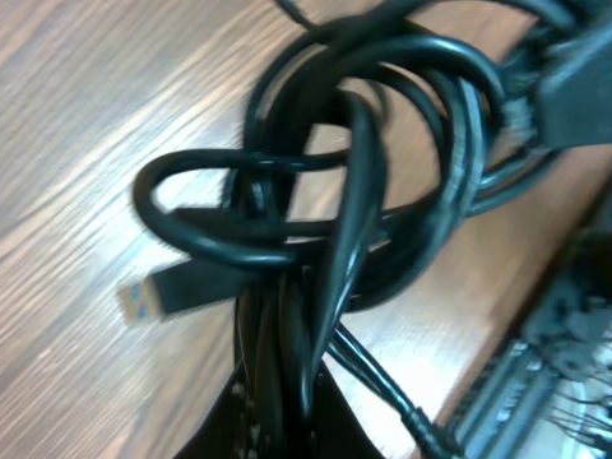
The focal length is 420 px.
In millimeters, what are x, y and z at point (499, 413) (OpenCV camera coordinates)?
(163, 155, 352)

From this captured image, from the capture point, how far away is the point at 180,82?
0.344 m

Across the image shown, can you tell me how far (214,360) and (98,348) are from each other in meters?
0.087

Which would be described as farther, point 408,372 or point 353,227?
point 408,372

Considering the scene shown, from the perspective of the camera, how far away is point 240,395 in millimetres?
71

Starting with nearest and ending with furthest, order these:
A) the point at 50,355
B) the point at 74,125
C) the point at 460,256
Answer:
the point at 50,355
the point at 74,125
the point at 460,256

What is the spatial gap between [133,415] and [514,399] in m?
0.311

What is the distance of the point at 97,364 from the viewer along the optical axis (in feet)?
0.990

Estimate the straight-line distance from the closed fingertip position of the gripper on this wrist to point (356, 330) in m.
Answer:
0.264

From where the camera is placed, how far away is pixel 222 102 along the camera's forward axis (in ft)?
1.147

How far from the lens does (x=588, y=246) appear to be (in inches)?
14.65

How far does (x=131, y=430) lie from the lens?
0.989 feet

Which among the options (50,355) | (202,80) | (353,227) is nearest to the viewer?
(353,227)

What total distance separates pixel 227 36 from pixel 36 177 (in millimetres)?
196

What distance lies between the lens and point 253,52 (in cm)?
36.1

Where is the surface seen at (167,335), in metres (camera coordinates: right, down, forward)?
(-0.107, 0.082, 0.316)

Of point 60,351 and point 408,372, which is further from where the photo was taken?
point 408,372

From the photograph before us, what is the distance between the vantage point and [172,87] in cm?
34.2

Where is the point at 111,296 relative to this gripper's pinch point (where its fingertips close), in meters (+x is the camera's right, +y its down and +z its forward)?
(-0.144, 0.017, 0.215)

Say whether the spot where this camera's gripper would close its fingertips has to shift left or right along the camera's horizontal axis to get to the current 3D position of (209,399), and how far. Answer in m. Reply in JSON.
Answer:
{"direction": "left", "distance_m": 0.070}

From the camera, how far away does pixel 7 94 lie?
31.2 centimetres

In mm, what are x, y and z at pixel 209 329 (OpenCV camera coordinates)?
(-76, 79, 324)

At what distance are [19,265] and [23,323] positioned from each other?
42mm

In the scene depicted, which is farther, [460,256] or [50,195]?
[460,256]

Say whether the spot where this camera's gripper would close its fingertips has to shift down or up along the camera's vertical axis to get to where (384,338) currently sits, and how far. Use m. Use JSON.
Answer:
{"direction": "down", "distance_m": 0.059}

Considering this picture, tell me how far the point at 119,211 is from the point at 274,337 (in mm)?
281

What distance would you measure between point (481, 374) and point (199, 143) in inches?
12.39
